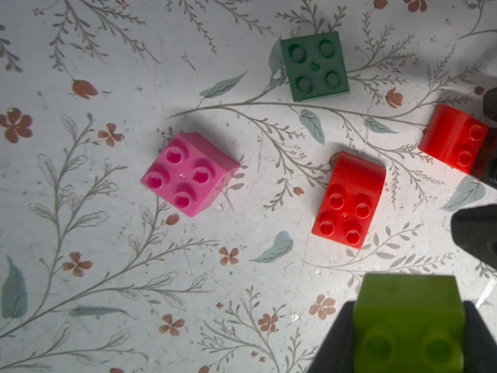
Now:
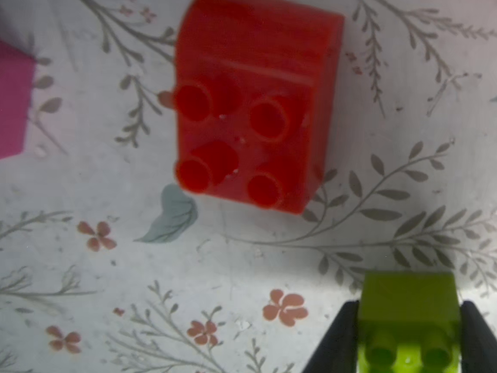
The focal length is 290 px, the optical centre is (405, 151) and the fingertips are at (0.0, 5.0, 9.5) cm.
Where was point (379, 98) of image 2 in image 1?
[394, 202]
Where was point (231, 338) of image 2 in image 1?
[284, 326]
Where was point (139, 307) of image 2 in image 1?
[234, 302]
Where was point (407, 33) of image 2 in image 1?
[409, 178]
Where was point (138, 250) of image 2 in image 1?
[249, 266]
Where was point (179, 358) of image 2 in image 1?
[245, 341]
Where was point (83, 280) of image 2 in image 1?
[206, 283]
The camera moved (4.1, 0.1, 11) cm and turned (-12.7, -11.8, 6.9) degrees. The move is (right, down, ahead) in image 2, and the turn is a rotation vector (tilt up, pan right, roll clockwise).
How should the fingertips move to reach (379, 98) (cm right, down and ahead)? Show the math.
In image 1: (394, 202)
Lens distortion: small
With the camera's turn undone = (394, 202) rotated by (12.7, 11.8, -6.9) degrees = (456, 135)
Disparity in x = 456 − 379 = 77 px
Pixels from centre = 456 − 405 = 51 px
Depth = (focal length × move right − pixels from centre × move ahead) ÷ disparity = (290 × 4.1 − 51 × 11) ÷ 77 = (1189 − 561) ÷ 77 = 628 ÷ 77 = 8.2 cm
Right of the camera = (x − centre x) × depth ÷ focal length = (379 − 405) × 8.2 ÷ 290 = -0.7 cm
Down from the camera = (y − centre y) × depth ÷ focal length = (98 − 151) × 8.2 ÷ 290 = -1.5 cm
From the fingertips = (right, down, depth) − fingertips = (-0.7, -1.5, 8.2) − (0.0, 5.0, 9.5) = (-0.7, -6.5, -1.3) cm
Between the fingers? no
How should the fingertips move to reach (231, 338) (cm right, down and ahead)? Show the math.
In image 1: (284, 326)
Lens distortion: small
With the camera's turn undone = (284, 326) rotated by (12.7, 11.8, -6.9) degrees = (372, 249)
Disparity in x = 372 − 231 = 141 px
Pixels from centre = 372 − 405 = -33 px
Depth = (focal length × move right − pixels from centre × move ahead) ÷ disparity = (290 × 4.1 − (-33) × 11) ÷ 141 = (1189 − (-363)) ÷ 141 = 1552 ÷ 141 = 11.0 cm
Right of the camera ≈ -6.7 cm
Down from the camera ≈ 6.7 cm
From the fingertips = (right, down, depth) − fingertips = (-6.7, 6.7, 11.0) − (0.0, 5.0, 9.5) = (-6.7, 1.7, 1.5) cm
Between the fingers? no
